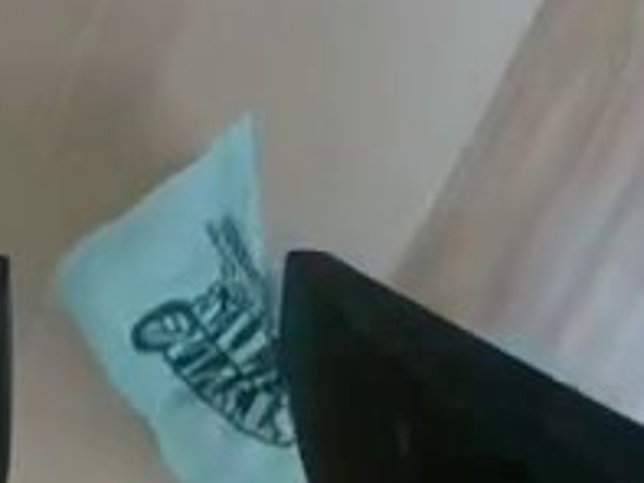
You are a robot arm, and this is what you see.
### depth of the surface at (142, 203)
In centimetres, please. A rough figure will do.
13 cm

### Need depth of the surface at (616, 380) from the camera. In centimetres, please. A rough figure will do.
17 cm

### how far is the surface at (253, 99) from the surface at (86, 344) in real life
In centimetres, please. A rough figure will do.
4 cm

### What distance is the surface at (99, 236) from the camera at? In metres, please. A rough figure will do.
0.13 m

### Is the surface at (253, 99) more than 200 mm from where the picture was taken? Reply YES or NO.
NO

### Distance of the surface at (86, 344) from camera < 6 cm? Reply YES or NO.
NO

